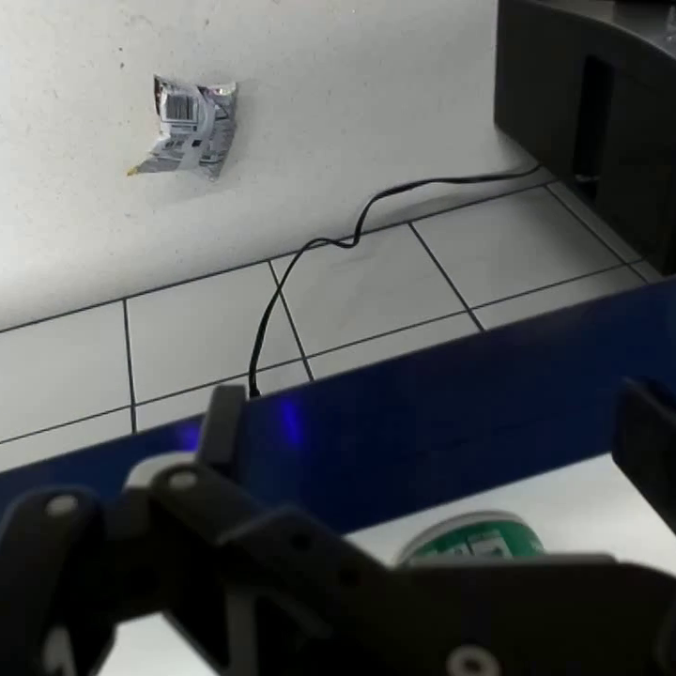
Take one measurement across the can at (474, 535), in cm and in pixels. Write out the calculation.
Physical span ~ 4.3 cm
Opposite edges: (412, 540), (533, 532)
Span in the image = sqrt((533 - 412)**2 + (540 - 532)**2) = 121 px
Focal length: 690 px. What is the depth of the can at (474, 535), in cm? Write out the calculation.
Distance from the camera = focal length * physical span / span in the image = 690 * 4.3 / 121 = 24.5 cm
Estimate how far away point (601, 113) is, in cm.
65.6
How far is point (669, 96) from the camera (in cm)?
55.8
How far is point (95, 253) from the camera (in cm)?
87.3
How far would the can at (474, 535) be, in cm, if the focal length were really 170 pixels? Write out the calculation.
Distance from the camera = focal length * physical span / span in the image = 170 * 4.3 / 121 = 6.0 cm
